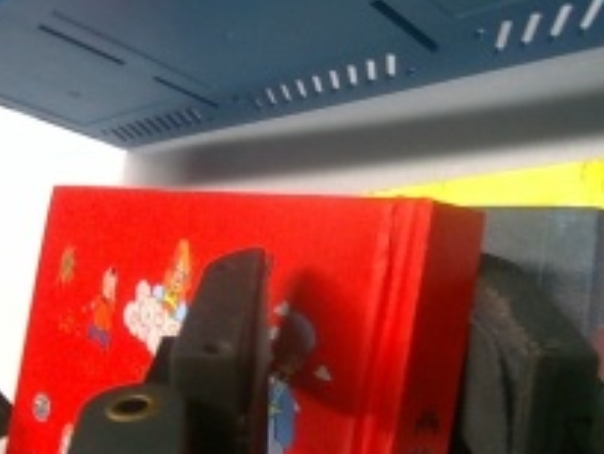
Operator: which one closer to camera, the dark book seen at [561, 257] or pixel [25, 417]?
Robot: dark book seen at [561, 257]
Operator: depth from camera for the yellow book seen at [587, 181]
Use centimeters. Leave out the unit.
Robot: 12.2
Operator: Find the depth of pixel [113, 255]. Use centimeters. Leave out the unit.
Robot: 17.5
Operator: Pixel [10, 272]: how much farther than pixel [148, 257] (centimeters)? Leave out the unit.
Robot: 17.7
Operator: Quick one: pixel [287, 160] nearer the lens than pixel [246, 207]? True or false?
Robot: False
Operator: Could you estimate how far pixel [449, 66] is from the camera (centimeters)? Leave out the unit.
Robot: 16.1
